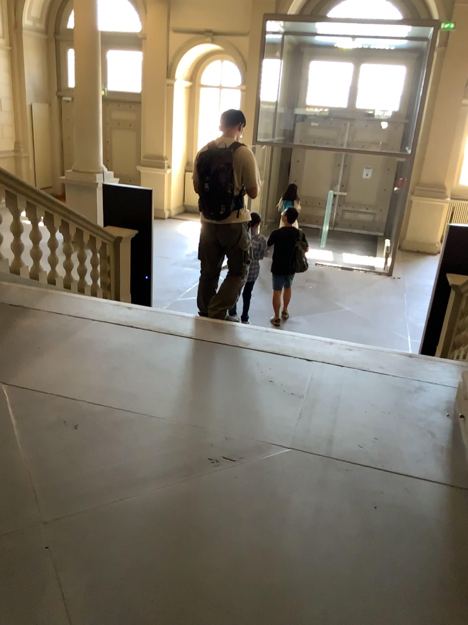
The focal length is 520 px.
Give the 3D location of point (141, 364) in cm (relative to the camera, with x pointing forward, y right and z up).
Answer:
(323, -57, -36)

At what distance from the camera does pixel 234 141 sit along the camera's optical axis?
384cm

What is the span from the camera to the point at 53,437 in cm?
244

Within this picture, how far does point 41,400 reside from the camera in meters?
2.74

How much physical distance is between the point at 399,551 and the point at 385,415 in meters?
0.99

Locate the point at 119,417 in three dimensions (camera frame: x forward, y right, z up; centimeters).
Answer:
(266, -58, -57)

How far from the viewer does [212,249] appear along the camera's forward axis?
4164 mm

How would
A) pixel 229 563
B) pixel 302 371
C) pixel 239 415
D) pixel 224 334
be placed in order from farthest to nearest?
pixel 224 334
pixel 302 371
pixel 239 415
pixel 229 563

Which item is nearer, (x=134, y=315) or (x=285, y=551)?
(x=285, y=551)

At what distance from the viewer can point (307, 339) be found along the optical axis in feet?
12.2

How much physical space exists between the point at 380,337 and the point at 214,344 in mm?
1867

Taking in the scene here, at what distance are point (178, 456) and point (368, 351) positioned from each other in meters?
1.73

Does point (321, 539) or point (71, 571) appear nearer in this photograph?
point (71, 571)

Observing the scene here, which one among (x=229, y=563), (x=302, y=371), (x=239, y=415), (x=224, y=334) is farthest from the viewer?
(x=224, y=334)

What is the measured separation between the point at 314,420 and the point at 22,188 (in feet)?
11.3

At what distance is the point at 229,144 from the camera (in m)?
3.81

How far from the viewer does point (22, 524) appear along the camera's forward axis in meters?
1.93

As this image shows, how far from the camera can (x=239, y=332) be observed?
378cm

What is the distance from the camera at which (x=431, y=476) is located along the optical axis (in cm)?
237

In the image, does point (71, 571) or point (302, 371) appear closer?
point (71, 571)

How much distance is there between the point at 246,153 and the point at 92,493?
2721 millimetres

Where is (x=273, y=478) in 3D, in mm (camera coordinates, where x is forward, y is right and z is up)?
(2295, 177, -766)

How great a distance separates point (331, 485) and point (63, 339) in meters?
2.05
